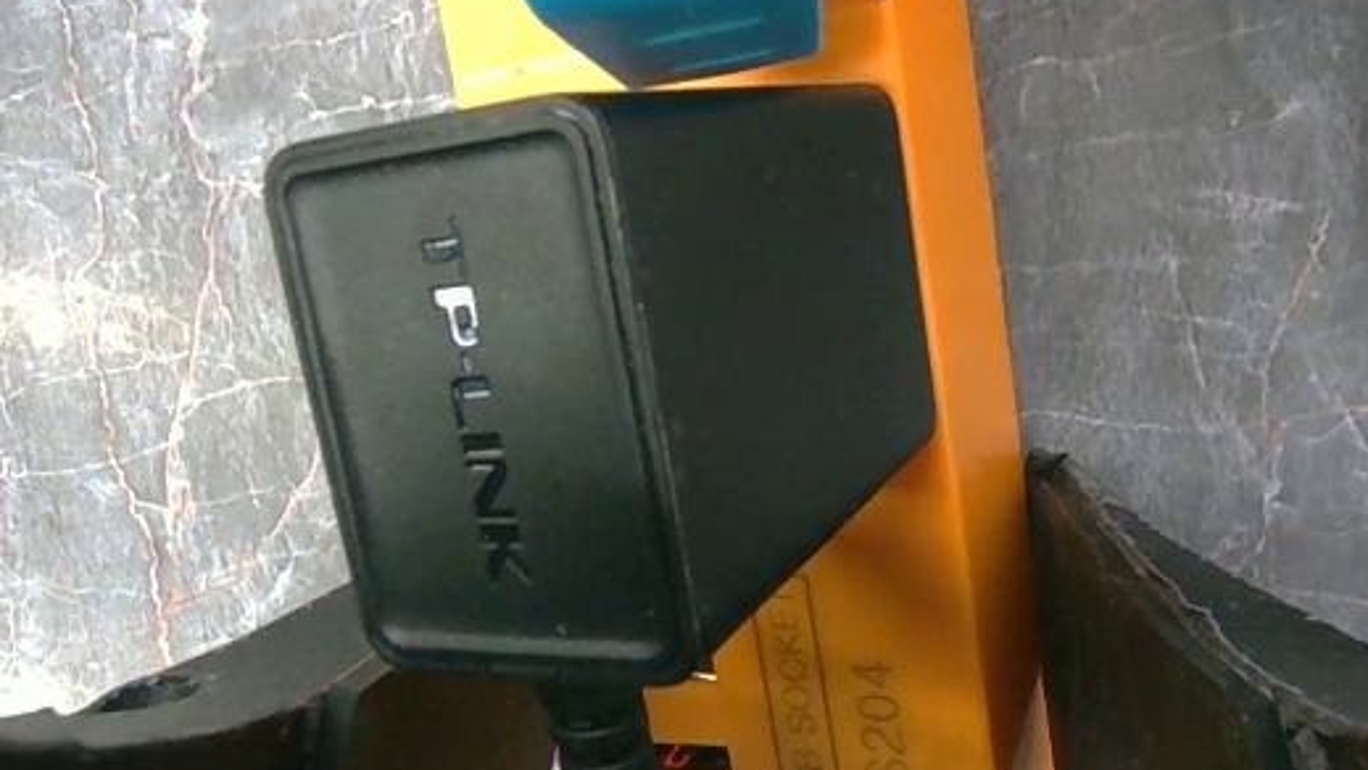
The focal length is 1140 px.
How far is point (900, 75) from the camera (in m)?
0.101
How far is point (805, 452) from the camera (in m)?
0.081
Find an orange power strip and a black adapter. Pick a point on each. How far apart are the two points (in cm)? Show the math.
Orange power strip: at (857, 739), depth ≈ 11.8 cm
Black adapter: at (602, 278), depth ≈ 6.3 cm
Offset across the image ≈ 4.7 cm
Depth offset = 11.8 − 6.3 = 5.5 cm
Total distance = √(offset across the image² + depth offset²) = √(4.7² + 5.5²) = 7.2 cm
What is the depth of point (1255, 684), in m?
0.076
